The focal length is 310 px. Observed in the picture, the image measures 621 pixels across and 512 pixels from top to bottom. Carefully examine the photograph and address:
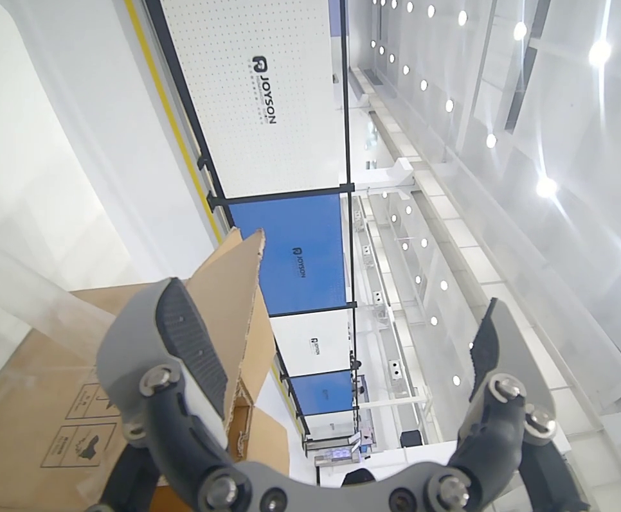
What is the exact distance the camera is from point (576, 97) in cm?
432.5

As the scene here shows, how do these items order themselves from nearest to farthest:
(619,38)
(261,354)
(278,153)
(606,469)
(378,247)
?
1. (261,354)
2. (278,153)
3. (619,38)
4. (606,469)
5. (378,247)

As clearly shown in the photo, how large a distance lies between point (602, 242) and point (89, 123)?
608.6cm

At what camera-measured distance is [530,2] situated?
4817 mm

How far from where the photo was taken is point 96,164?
4.513 feet

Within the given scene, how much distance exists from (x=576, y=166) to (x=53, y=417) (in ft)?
20.949

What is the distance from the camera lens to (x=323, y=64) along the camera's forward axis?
2047 millimetres

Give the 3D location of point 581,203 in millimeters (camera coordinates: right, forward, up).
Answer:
(4329, 4511, 880)

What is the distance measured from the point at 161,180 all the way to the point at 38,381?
6.059ft

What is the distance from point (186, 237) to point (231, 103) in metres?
0.955

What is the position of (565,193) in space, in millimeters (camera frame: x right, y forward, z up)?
(4290, 4818, 1097)

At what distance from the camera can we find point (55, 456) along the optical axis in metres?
0.215

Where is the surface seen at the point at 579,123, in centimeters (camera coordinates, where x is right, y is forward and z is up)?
(409.9, 435.5, 208.0)

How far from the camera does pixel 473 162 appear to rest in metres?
7.309

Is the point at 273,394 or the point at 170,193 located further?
the point at 273,394

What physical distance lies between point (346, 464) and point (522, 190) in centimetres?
687.7

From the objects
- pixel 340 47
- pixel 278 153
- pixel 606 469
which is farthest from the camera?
pixel 606 469

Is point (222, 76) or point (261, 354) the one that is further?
point (222, 76)

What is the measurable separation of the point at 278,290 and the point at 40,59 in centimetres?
248.9

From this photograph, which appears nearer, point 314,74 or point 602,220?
point 314,74

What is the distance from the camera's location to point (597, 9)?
11.769ft

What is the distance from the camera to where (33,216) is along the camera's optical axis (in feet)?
1.196

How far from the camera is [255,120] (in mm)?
2271
